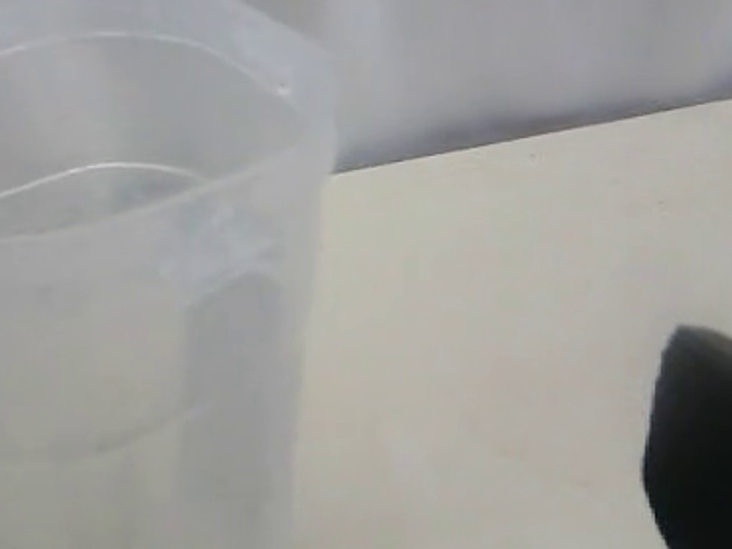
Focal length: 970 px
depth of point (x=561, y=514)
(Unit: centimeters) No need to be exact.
30 centimeters
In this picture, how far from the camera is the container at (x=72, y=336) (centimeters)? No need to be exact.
12 centimeters
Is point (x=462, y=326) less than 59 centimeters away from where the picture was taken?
yes
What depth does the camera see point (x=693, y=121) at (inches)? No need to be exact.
19 inches
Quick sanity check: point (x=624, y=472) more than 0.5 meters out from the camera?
no
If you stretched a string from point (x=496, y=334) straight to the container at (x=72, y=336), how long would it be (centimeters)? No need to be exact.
25 centimeters
